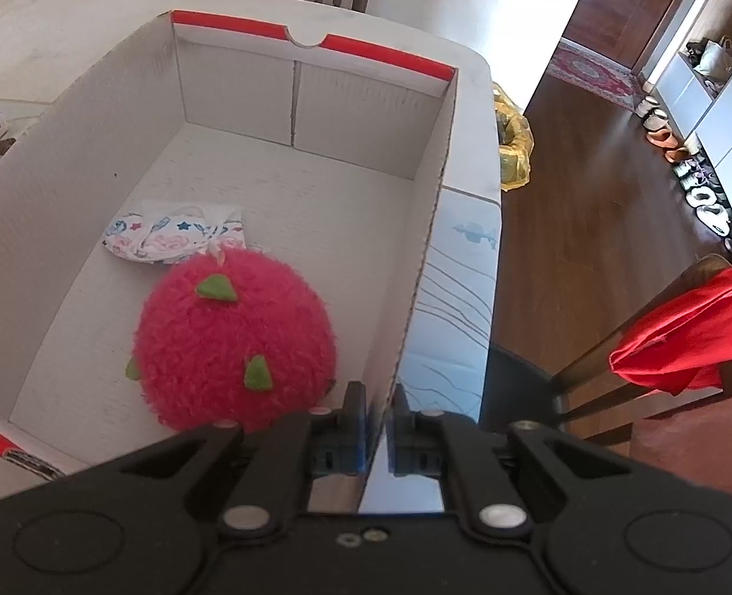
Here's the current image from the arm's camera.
The 3D distance between the point at (577,139) and the point at (300,428) comes to 206.1 cm.
The 3D distance between the point at (402,441) and the point at (273,192) comes to 24.3 cm.
The 3D distance between the point at (333,186) and the point at (321,51) comes to 10.2 cm.
With the point at (250,211) set to zero depth, the point at (577,139) sits at 144.3 cm.
The point at (333,186) appears at a camera distance of 31.4 cm.
The z-distance from the camera to the point at (321,51) is 24.6 cm.
The range from the camera to the point at (402,441) is 10.0 cm.
